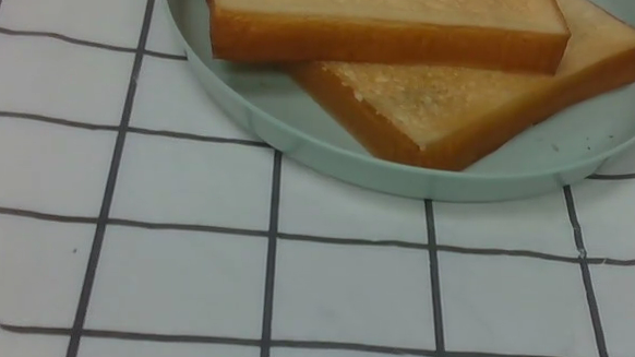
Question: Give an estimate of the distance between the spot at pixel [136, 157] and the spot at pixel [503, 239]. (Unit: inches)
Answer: 4.5 in.

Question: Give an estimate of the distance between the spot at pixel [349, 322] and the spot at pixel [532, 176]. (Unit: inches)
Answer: 3.1 in.

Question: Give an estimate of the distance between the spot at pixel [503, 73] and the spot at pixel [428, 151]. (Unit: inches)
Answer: 1.8 in.

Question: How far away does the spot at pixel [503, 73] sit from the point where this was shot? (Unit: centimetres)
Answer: 32.3 cm.

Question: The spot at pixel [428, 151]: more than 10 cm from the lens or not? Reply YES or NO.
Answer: YES.

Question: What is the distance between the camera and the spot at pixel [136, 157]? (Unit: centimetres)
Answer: 30.3 cm.

